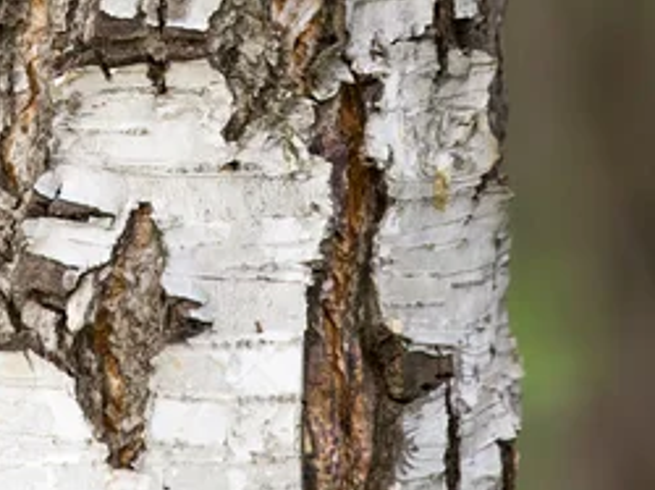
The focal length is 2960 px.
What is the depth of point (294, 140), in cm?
97.6
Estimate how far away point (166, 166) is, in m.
0.971
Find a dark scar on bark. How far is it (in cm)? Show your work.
Position in the image: (127, 339)
Endpoints: (111, 465), (148, 205)
Size in the image = sqrt((148 - 111)**2 + (465 - 205)**2) = 263 px
True size ~ 8.6 cm
Depth = focal length * true size / size in the image = 2960 * 8.6 / 263 = 96.8 cm
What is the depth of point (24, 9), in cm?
97.6
